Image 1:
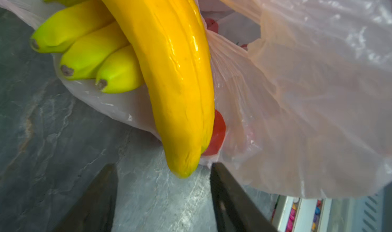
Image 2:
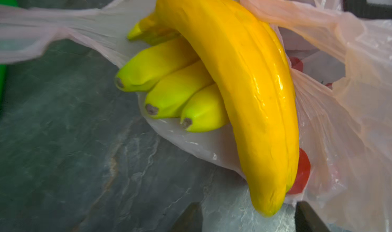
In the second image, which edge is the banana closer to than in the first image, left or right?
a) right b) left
a
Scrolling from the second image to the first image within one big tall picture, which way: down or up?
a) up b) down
b
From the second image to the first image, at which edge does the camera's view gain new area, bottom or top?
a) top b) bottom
b
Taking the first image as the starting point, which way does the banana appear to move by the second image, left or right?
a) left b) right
b
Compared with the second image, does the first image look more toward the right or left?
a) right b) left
a
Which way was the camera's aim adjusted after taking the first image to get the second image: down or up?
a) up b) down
a
